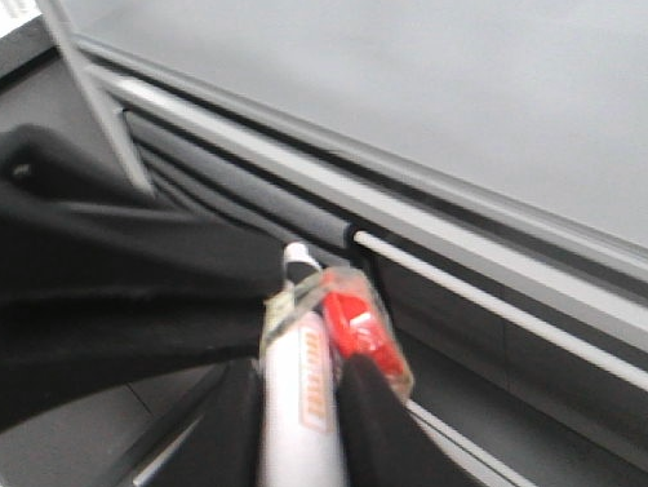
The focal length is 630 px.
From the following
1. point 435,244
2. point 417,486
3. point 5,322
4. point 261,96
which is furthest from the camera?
point 261,96

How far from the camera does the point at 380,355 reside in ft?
0.396

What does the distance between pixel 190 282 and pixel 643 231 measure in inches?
9.76

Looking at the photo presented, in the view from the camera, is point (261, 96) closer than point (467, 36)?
No

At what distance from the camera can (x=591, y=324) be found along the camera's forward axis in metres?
0.373

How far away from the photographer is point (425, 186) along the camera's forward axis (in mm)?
405

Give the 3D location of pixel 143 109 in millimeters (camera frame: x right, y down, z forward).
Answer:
(-212, -158, 735)

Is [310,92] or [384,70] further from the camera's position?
[310,92]

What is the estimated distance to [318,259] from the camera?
61.3cm

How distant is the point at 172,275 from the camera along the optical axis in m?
0.136

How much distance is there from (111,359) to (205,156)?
1.807ft

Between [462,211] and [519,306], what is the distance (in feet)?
0.270

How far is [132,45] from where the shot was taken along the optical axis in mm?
633

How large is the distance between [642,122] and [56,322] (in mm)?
244

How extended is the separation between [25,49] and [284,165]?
43.0 centimetres

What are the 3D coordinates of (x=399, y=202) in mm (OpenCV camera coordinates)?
(54, -30, 456)

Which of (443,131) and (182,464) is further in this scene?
(443,131)

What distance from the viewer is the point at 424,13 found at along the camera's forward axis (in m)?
0.318

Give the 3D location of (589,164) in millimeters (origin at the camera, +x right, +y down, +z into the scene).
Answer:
(125, -37, 305)

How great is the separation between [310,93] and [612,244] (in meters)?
0.221

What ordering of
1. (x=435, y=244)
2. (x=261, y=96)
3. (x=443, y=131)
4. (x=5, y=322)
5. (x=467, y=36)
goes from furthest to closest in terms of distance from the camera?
(x=261, y=96), (x=435, y=244), (x=443, y=131), (x=467, y=36), (x=5, y=322)

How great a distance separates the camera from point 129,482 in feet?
3.714

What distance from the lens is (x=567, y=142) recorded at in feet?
1.005
